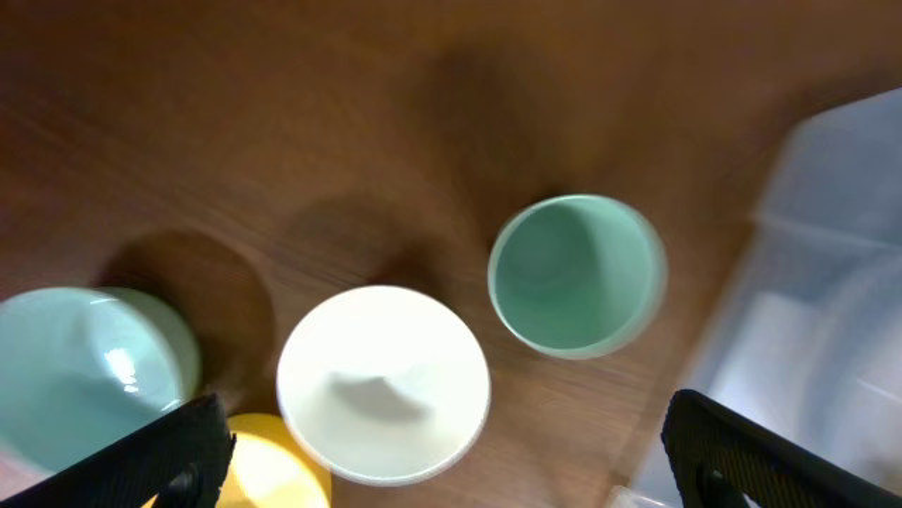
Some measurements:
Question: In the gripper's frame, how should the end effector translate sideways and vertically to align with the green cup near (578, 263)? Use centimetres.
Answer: 7.8 right and 5.7 down

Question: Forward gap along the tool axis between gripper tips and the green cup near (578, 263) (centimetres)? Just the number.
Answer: 18.1

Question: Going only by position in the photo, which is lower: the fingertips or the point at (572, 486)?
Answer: the point at (572, 486)

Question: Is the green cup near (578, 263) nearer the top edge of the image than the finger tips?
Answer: yes

